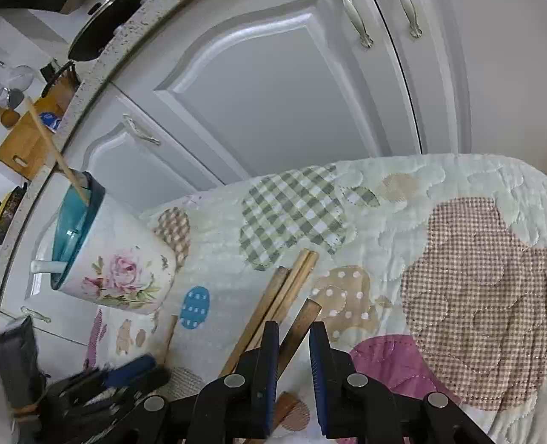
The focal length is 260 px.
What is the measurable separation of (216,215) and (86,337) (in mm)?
719

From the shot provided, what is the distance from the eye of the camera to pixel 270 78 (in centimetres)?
37.4

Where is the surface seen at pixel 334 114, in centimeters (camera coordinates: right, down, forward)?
(9.9, -18.6, 41.2)

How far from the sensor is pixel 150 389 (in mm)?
172

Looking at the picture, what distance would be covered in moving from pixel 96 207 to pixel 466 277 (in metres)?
0.284

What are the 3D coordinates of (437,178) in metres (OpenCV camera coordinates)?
(0.117, -0.036, 0.162)

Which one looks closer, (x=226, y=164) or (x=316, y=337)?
(x=316, y=337)

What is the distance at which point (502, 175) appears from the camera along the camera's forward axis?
133mm

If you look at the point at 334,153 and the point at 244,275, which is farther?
the point at 334,153

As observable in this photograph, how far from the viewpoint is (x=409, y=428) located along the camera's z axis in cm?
5.1

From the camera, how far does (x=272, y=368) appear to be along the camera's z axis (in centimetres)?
8.0

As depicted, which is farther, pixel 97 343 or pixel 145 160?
pixel 145 160

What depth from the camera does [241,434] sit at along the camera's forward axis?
5.6cm

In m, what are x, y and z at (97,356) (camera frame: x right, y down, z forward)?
(-0.273, 0.188, 0.293)

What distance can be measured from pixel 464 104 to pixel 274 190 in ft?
1.178

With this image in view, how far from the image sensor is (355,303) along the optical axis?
0.493ft

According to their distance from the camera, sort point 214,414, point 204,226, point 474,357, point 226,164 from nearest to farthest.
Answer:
point 214,414
point 474,357
point 204,226
point 226,164

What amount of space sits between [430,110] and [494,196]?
11.76 inches

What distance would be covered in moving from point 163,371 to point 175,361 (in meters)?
0.016

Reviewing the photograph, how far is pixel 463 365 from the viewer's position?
9.5 centimetres

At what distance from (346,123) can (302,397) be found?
16.45 inches

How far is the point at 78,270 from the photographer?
18.0 cm

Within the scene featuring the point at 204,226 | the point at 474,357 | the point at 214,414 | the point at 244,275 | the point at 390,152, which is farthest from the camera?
the point at 390,152
